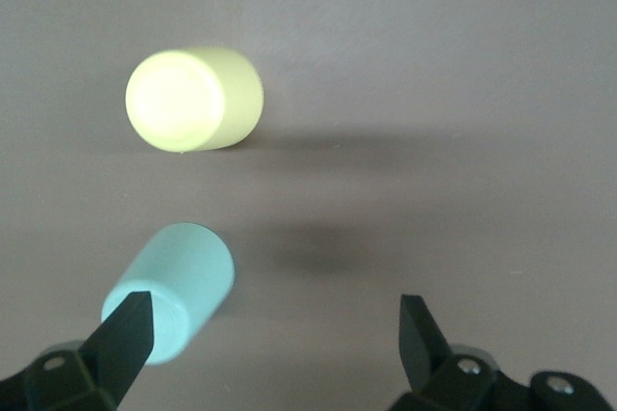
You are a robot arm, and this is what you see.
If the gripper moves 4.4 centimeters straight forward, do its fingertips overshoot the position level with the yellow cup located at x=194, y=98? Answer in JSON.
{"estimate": false}

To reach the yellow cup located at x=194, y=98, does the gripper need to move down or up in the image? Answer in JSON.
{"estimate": "up"}

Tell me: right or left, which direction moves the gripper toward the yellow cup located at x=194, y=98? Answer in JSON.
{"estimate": "left"}

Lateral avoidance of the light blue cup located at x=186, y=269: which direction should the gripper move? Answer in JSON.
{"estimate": "right"}

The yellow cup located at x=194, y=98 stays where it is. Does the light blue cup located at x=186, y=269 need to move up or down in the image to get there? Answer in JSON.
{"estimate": "up"}

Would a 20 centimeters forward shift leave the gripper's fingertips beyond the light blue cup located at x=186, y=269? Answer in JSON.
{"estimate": true}

